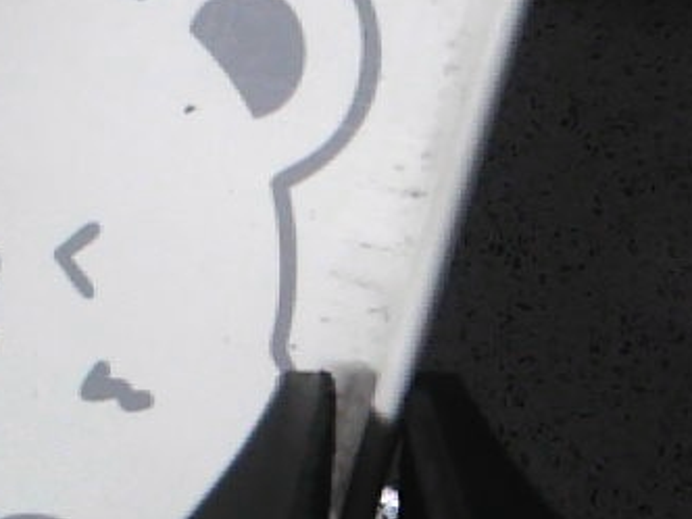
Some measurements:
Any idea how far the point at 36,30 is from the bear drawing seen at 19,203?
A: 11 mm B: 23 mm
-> B
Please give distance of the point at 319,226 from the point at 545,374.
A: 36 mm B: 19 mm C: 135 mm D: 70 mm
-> C
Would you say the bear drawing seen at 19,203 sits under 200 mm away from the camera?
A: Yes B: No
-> A
